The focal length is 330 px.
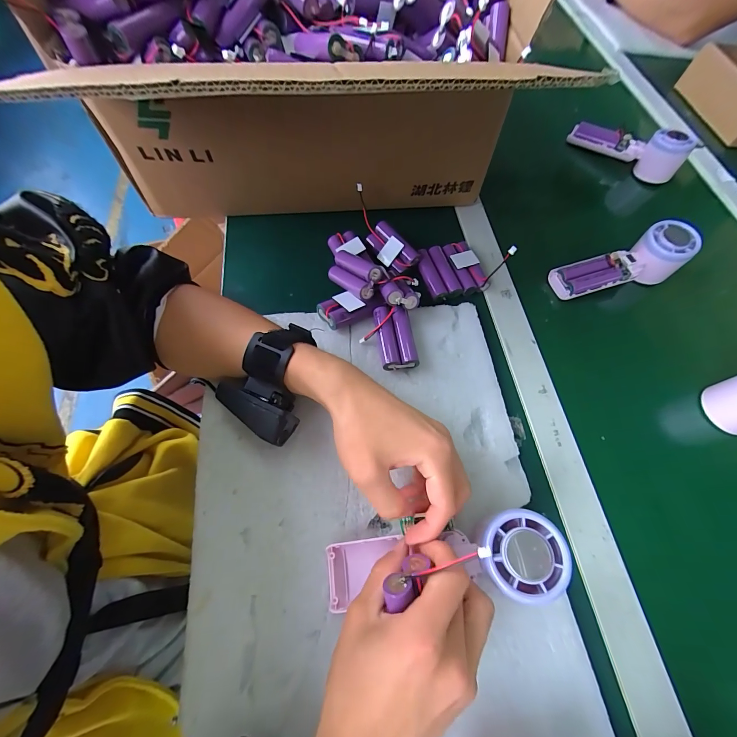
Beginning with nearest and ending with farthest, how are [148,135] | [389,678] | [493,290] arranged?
[389,678] < [148,135] < [493,290]

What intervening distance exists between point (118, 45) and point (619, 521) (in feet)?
2.721

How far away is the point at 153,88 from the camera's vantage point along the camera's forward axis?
0.198 metres

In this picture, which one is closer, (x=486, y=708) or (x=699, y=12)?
(x=486, y=708)

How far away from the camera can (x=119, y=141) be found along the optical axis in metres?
0.318

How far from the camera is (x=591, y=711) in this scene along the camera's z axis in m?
0.227

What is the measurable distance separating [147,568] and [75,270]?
0.302 m

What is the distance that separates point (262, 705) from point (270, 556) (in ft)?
0.283

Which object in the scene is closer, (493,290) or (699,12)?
(493,290)

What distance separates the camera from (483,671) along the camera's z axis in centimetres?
23.7

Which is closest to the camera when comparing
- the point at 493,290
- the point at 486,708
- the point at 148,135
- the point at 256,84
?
the point at 256,84

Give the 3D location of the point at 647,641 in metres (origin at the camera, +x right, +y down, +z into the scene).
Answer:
(0.216, 0.211, 0.258)

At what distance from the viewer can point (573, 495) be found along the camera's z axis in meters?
0.306

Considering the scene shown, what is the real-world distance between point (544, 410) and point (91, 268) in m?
0.403

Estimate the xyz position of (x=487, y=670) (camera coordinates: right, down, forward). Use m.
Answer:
(0.084, 0.214, 0.237)

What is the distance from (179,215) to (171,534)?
0.376 meters

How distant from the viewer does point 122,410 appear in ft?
1.356

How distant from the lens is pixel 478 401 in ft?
1.063

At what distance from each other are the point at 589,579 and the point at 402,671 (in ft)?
0.649

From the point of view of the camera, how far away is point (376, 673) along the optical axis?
6.93 inches

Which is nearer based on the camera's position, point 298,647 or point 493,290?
point 298,647

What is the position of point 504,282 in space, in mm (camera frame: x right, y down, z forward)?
(163, -103, 399)

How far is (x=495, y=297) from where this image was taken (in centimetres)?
39.8
